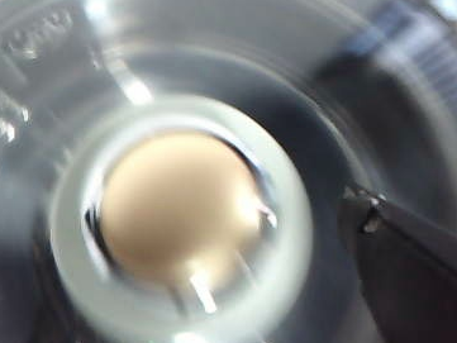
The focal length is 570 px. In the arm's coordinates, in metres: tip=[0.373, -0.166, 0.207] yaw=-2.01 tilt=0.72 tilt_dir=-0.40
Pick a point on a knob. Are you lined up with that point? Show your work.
Knob: pixel (180, 206)
Where the gripper would land if lowered vertically: (165, 212)
Error right in the picture ~ 0.004 m
Error up in the picture ~ 0.002 m
Picture right, in the arm's axes = (cos(yaw), sin(yaw)) = (cos(-2.01), sin(-2.01)) = (-0.425, -0.905)
Picture up, in the arm's axes = (-sin(yaw), cos(yaw)) = (0.905, -0.425)
Move = error right * picture right + error up * picture up = 0.004 * (-0.425, -0.905) + 0.002 * (0.905, -0.425) = (0.000, -0.004) m
New position = tip + move = (0.373, -0.166) + (0.000, -0.004) = (0.373, -0.170) m
Distance to move = sqrt(0.000**2 + (-0.004)**2) = 0.004 m
Lined up (within 0.02 m)? 0.004 < 0.02, so yes
